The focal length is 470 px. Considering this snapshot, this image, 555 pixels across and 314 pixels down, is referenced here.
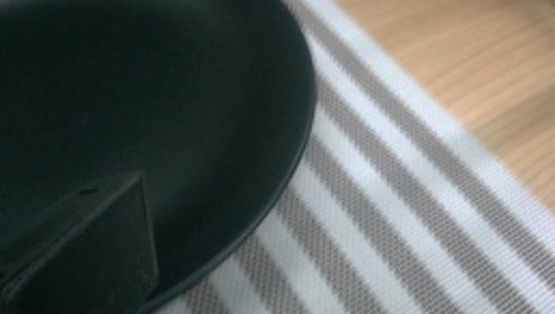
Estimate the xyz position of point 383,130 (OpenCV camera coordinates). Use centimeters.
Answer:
(4.8, -1.2, 20.5)

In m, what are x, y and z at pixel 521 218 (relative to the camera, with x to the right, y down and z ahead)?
(0.098, 0.025, 0.176)

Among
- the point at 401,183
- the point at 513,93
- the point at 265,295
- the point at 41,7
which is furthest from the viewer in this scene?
the point at 41,7

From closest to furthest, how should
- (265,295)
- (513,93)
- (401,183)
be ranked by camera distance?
(265,295) → (401,183) → (513,93)

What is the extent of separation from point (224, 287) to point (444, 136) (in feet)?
0.37

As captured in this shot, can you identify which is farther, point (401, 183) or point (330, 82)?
point (330, 82)

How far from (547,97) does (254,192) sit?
0.15 meters

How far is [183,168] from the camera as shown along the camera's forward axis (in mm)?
187

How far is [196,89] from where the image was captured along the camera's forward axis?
0.692ft

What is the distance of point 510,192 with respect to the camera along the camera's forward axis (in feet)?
0.60

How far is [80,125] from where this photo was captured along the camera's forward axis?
20.5cm

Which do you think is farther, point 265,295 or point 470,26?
point 470,26

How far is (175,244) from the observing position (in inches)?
6.26

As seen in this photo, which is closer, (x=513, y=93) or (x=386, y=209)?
(x=386, y=209)

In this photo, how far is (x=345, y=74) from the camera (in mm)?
226

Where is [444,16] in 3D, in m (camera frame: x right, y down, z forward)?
(0.093, -0.078, 0.252)

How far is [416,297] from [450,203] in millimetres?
43

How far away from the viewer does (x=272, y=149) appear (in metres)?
0.17

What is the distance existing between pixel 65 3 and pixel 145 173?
110 millimetres

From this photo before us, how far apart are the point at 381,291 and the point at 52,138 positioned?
0.14 metres

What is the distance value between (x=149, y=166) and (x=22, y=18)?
10.9 centimetres

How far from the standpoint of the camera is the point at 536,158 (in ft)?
0.64

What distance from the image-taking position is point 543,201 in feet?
0.59
